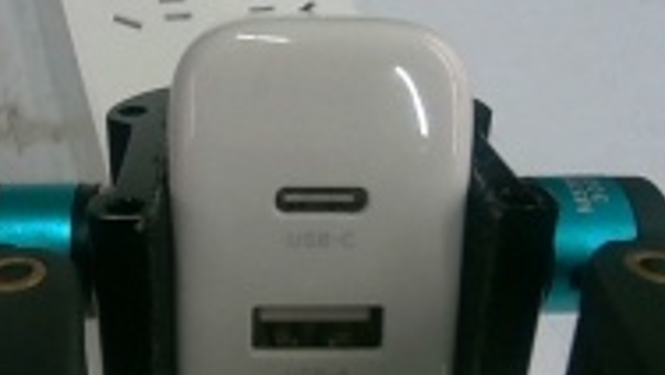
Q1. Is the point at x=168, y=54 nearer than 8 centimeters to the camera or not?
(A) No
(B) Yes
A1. A

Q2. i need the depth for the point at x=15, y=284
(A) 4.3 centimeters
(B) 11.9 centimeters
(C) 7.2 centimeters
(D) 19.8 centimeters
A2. C

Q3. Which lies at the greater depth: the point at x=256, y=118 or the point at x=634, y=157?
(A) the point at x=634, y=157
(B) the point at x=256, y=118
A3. A

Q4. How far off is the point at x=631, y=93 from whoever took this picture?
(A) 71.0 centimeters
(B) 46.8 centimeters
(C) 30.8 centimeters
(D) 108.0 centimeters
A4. C

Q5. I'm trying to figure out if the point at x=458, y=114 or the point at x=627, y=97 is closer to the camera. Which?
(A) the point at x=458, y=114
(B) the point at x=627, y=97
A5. A

